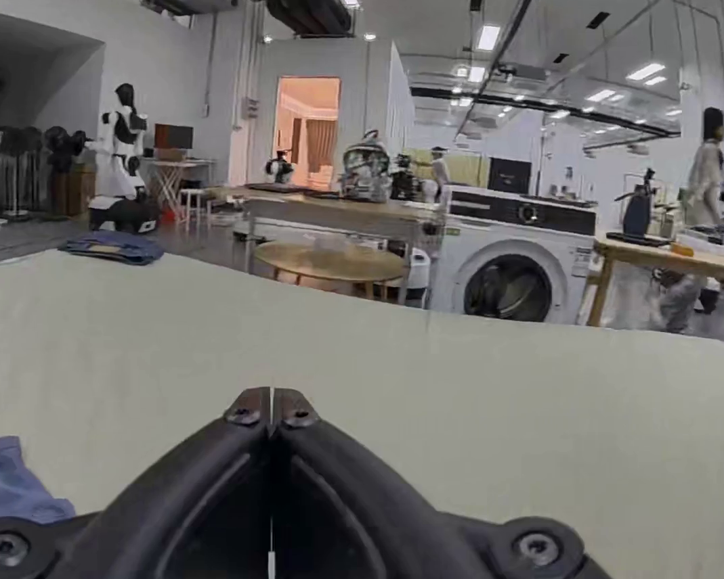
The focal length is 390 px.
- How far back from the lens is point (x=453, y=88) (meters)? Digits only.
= 8.0
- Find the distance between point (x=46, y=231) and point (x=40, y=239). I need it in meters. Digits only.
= 0.3
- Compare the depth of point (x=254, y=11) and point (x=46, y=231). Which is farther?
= point (x=254, y=11)
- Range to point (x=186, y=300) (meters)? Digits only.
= 0.8
